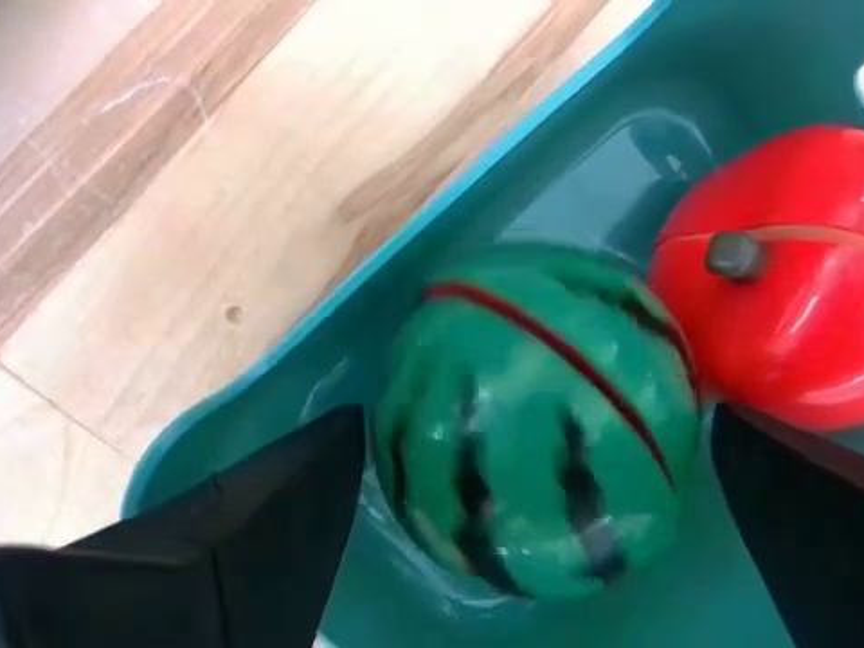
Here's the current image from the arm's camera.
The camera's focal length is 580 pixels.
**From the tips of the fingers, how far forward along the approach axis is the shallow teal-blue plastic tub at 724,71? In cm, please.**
3.9 cm.

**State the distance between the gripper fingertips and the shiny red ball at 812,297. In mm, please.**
53 mm.

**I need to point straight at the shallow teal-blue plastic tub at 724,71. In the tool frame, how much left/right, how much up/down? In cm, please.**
4.2 cm to the right and 6.3 cm up.

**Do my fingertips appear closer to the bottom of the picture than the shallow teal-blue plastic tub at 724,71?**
Yes.

